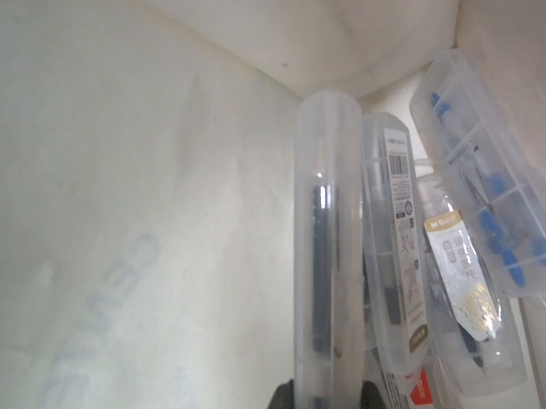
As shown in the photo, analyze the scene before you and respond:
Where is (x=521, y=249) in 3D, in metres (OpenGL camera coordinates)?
(0.121, -0.020, -0.124)

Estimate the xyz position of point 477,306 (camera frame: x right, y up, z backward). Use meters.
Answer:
(0.117, -0.054, -0.148)

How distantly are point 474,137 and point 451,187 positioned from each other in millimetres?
29

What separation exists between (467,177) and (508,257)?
0.044 metres

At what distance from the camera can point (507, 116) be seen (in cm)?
12.4

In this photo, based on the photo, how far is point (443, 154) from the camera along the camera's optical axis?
158mm

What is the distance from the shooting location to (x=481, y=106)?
0.134m

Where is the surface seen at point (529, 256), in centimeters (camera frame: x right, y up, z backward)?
(12.3, -2.3, -12.1)

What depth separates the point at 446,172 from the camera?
0.159m

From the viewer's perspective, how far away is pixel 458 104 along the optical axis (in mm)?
145

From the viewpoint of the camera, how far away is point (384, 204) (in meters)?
0.140

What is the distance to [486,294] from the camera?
14.7cm

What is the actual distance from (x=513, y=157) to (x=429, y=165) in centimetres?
4.7

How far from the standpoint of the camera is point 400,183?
143 mm

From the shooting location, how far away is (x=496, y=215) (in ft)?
0.438
